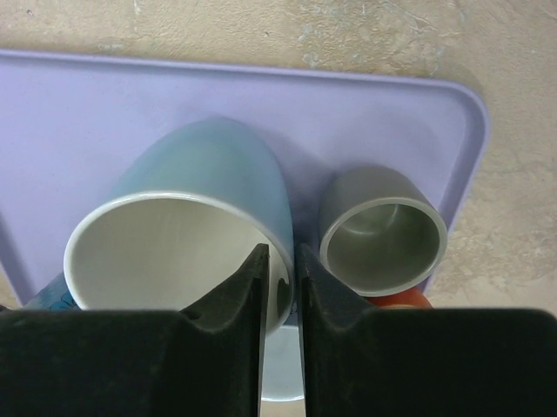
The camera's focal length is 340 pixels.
Q1. i need the depth for the smaller grey cup at (383, 230)
[centimeters]
A1. 22.2 cm, roughly.

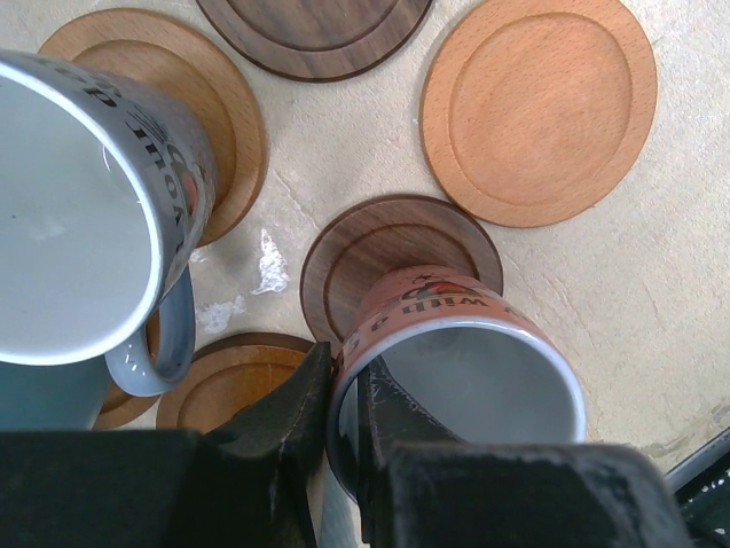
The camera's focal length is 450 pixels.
Q2. i need the depth for the grey cup at (79, 217)
[centimeters]
A2. 14.9 cm, roughly.

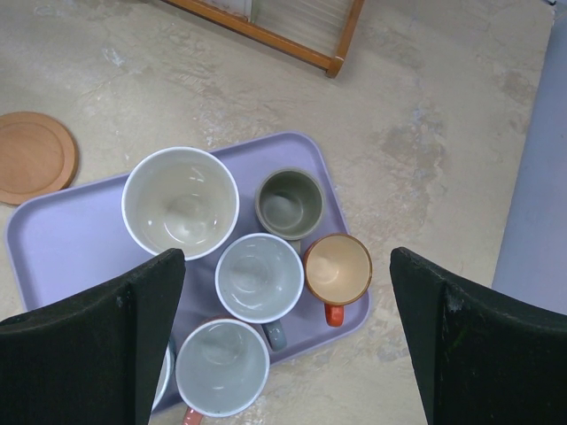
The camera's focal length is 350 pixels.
Q3. i need the depth for the cups at (180, 202)
[centimeters]
A3. 31.3 cm, roughly.

